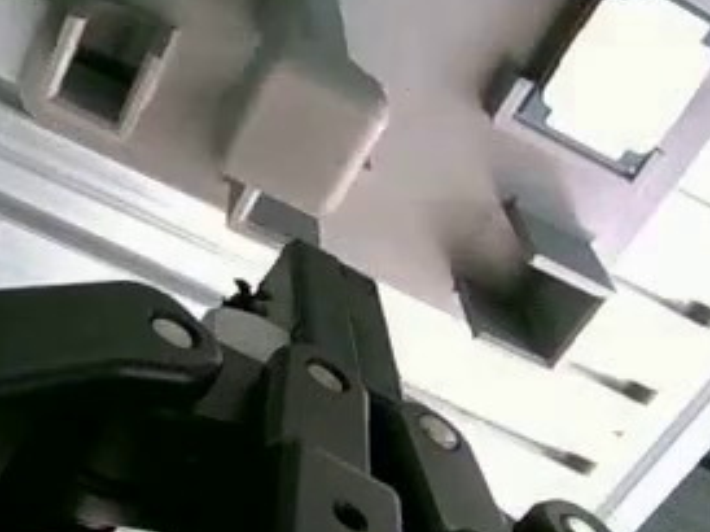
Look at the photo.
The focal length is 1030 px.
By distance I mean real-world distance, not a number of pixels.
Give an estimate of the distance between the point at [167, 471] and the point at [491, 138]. Best guess: 10.8 in.
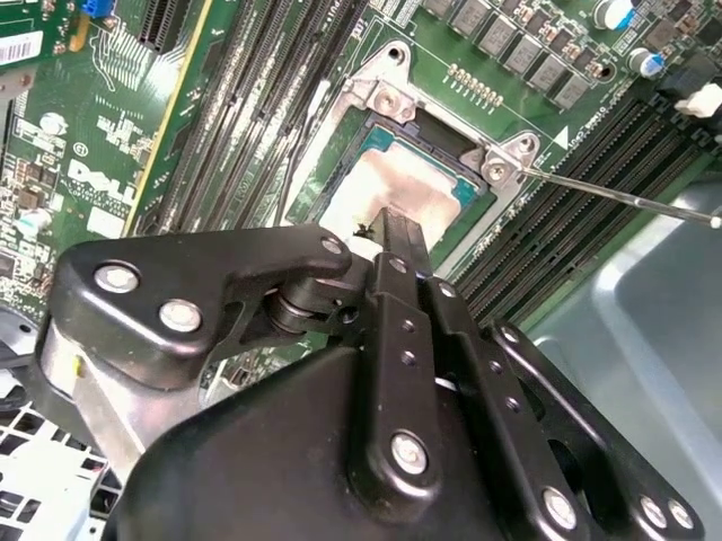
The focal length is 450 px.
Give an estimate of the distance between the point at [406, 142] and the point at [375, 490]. Best guess: 4.8 in.
